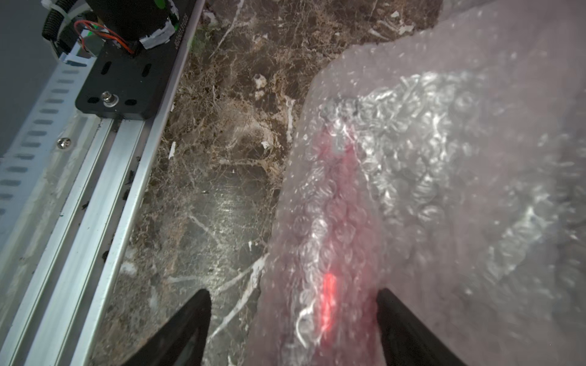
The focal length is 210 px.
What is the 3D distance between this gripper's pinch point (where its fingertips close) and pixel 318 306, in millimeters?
14

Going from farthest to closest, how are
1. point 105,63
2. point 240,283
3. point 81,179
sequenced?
point 105,63 > point 81,179 > point 240,283

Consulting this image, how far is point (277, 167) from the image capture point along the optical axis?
16.7 centimetres

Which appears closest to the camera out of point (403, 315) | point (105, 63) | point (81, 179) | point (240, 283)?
point (403, 315)

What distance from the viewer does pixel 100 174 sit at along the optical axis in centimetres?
17.1

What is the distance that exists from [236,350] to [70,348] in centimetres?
10.9

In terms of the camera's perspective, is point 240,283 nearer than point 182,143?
Yes

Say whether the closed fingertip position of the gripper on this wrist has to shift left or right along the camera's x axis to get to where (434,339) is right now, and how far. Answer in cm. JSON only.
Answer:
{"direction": "right", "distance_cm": 4.5}

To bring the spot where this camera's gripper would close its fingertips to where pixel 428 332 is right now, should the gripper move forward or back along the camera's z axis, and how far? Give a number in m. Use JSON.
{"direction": "back", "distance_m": 0.027}

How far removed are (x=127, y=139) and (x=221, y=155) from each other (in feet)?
0.29

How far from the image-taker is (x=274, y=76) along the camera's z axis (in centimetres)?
19.7

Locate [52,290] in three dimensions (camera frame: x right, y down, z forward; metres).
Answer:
(-0.167, 0.070, 0.143)

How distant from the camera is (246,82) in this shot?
0.20 metres

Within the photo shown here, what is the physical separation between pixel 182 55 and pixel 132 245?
175 millimetres

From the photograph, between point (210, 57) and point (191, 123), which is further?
point (210, 57)

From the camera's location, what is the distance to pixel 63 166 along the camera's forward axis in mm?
171

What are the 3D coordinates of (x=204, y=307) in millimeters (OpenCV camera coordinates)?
(-38, 51, 90)

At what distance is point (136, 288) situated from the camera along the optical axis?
142mm

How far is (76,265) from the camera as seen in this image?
5.84 inches

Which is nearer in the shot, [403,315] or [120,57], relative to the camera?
[403,315]

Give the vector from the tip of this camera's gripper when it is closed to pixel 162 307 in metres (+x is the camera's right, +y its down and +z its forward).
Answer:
(-0.087, 0.027, 0.042)

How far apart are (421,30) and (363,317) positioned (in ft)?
0.84

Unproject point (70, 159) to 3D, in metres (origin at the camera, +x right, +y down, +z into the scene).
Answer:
(-0.185, -0.019, 0.172)

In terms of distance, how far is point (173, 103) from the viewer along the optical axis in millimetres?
191

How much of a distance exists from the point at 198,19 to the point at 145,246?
8.97 inches

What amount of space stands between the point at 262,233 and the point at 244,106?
10.9 cm

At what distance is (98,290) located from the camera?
142 millimetres
